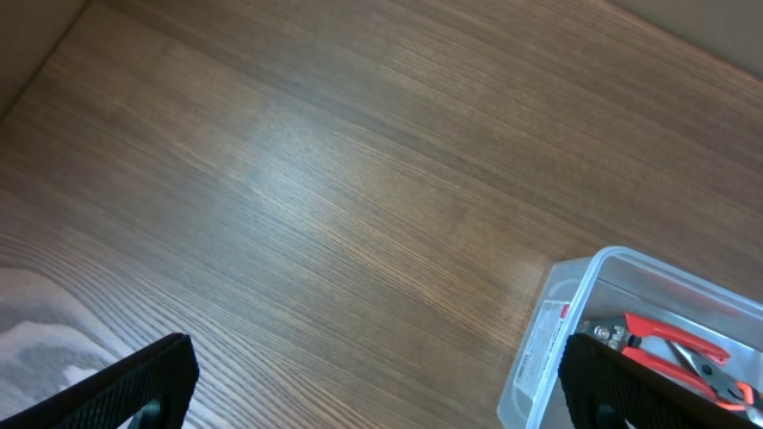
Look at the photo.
hand lateral shift for the container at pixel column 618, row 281 (cm; count left as positive): -23.0
the container distance to camera (cm): 37.4
